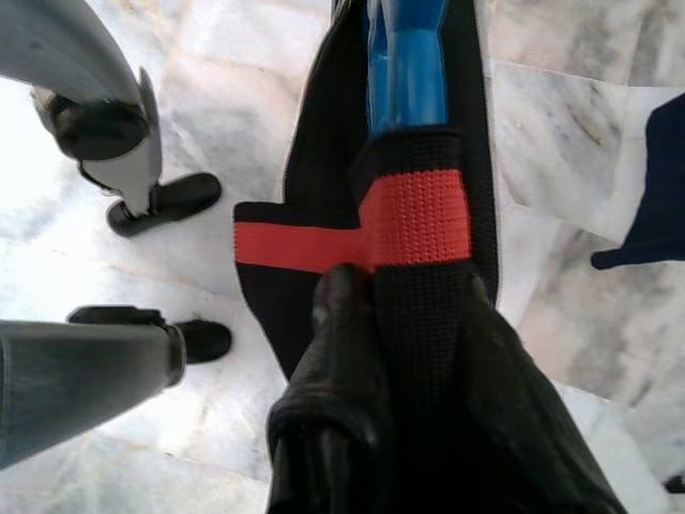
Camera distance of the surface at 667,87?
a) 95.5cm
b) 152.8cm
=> a
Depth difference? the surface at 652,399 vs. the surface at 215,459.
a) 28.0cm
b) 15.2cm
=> b
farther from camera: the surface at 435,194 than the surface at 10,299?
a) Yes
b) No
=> b
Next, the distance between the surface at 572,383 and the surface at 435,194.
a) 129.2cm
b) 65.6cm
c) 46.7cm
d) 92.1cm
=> d
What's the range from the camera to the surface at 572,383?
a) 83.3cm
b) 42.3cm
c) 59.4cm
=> a
